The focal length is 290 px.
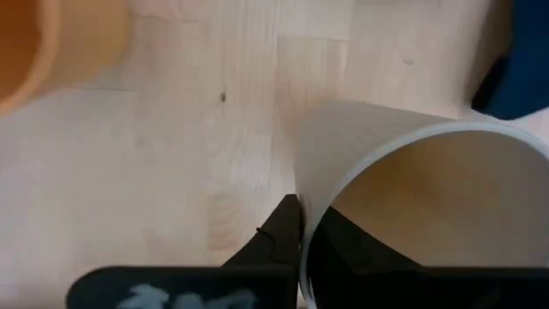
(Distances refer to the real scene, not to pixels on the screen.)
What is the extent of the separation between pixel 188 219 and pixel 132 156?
2.56 inches

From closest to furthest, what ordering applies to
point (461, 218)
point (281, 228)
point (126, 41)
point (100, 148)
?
1. point (281, 228)
2. point (461, 218)
3. point (126, 41)
4. point (100, 148)

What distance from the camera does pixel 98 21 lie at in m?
0.119

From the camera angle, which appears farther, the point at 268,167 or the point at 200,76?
the point at 268,167

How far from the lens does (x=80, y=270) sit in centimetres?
23.0

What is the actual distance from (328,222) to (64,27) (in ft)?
0.332

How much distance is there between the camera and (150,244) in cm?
23.2

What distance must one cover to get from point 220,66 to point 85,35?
9.1 centimetres

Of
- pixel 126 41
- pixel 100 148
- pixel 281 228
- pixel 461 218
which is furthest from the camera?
pixel 100 148

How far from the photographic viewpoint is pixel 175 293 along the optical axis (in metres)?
0.035

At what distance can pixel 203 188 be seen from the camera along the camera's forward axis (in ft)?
0.726

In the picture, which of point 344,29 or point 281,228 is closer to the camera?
point 281,228

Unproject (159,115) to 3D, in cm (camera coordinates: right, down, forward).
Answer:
(-7.9, -2.6, 19.8)

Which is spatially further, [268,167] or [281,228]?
[268,167]

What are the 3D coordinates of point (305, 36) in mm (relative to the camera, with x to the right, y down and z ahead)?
(21, -78, 191)

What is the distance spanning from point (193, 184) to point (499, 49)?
244 millimetres

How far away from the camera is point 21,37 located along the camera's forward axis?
0.503 ft

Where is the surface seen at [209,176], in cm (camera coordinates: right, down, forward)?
(-4.9, 1.7, 21.8)

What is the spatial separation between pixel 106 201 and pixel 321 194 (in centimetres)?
19.6

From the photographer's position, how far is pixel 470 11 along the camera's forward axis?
0.644 feet

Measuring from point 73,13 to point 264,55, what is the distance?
11.6cm

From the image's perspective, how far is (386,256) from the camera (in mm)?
61

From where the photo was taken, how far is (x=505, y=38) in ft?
0.683
